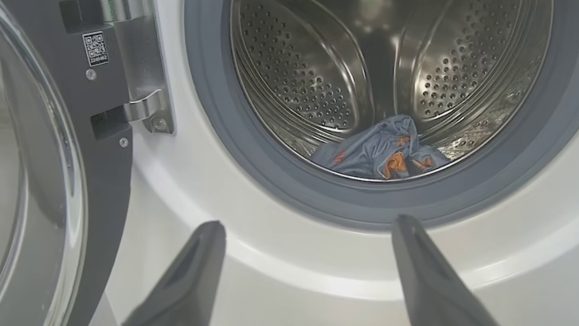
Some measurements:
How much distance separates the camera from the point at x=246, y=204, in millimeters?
401 mm
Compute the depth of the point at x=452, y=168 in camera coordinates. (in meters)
0.405 m
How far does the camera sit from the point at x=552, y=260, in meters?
0.356 m
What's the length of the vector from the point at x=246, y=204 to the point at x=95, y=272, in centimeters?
14.6 cm
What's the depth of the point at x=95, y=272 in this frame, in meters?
0.315 m
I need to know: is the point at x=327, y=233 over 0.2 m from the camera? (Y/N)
Y
